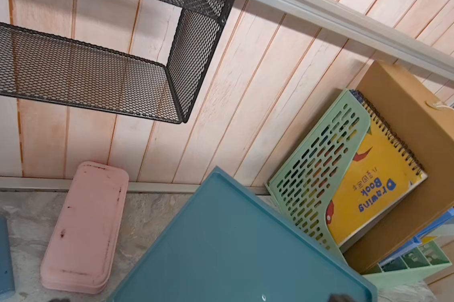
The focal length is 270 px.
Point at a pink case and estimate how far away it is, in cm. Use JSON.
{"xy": [75, 268], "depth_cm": 36.3}
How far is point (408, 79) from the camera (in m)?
0.42
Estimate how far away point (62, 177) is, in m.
0.50
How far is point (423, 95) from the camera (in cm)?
39.4
